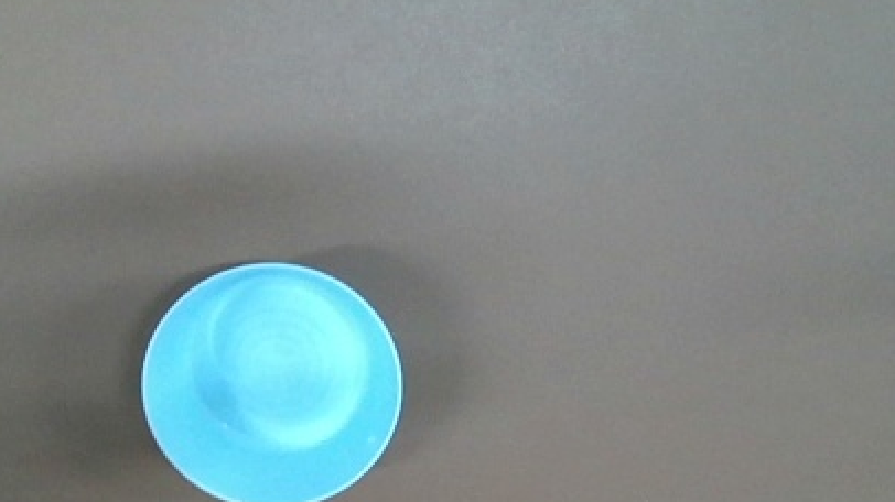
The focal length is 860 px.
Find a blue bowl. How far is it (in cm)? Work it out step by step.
Pixel: (272, 368)
Endpoints: (182, 297), (360, 474)
Size in the image = sqrt((360 - 182)**2 + (474 - 297)**2) = 251 px
True size ~ 12.2 cm
Distance from the camera = focal length * true size / size in the image = 860 * 12.2 / 251 = 41.8 cm
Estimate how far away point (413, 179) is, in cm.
41.9
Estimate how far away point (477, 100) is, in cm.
41.0
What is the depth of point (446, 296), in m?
0.437
